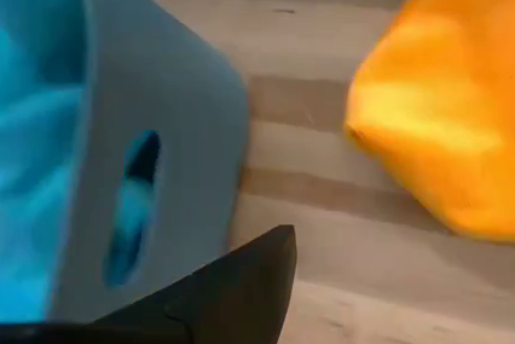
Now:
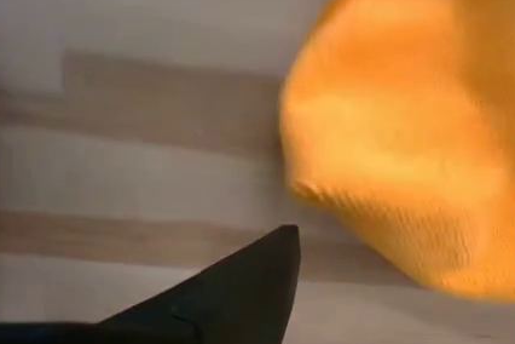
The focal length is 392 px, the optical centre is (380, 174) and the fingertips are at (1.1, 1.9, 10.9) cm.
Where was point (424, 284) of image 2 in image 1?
[444, 221]
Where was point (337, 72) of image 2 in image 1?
[386, 69]
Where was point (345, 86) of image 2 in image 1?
[387, 76]
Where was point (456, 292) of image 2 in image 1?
[467, 229]
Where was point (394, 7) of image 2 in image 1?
[421, 29]
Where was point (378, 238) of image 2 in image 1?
[408, 179]
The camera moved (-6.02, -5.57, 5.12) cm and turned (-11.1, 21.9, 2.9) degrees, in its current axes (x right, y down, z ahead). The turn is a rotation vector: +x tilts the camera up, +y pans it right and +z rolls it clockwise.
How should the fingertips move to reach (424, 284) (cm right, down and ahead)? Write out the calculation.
Match in image 1: (444, 221)
Lens distortion: small
Corrected for the turn = (444, 221) rotated by (11.1, -21.9, -2.9) degrees = (292, 145)
Disparity in y = 145 - 284 = -139 px
Pixels from centre = 145 - 174 = -29 px
Depth = (focal length * move down - pixels from centre * move ahead) / disparity = (392 * (-5.57) - (-29) * 5.12) / (-139) = (-2183.44 - (-148.48)) / (-139) = -2034.96 / (-139) = 14.6 cm
Right of the camera = (x - centre x) * depth / focal length = (424 - 380) * 14.6 / 392 = 1.6 cm
Down from the camera = (y - centre y) * depth / focal length = (284 - 174) * 14.6 / 392 = 4.1 cm
From the fingertips = (right, down, depth) - fingertips = (1.6, 4.1, 14.6) - (1.1, 1.9, 10.9) = (0.5, 2.2, 3.7) cm
Would closing now pinch that exact spot? no
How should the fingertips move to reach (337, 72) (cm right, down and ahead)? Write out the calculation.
Match in image 1: (386, 69)
Lens distortion: small
Corrected for the turn = (386, 69) rotated by (11.1, -21.9, -2.9) degrees = (214, -27)
Disparity in x = 214 - 337 = -123 px
Pixels from centre = 214 - 380 = -166 px
Depth = (focal length * move right - pixels from centre * move ahead) / disparity = (392 * (-6.02) - (-166) * 5.12) / (-123) = (-2359.84 - (-849.92)) / (-123) = -1509.92 / (-123) = 12.3 cm
Right of the camera = (x - centre x) * depth / focal length = (337 - 380) * 12.3 / 392 = -1.3 cm
Down from the camera = (y - centre y) * depth / focal length = (72 - 174) * 12.3 / 392 = -3.2 cm
From the fingertips = (right, down, depth) - fingertips = (-1.3, -3.2, 12.3) - (1.1, 1.9, 10.9) = (-2.4, -5.1, 1.4) cm
Would closing now pinch that exact spot? no
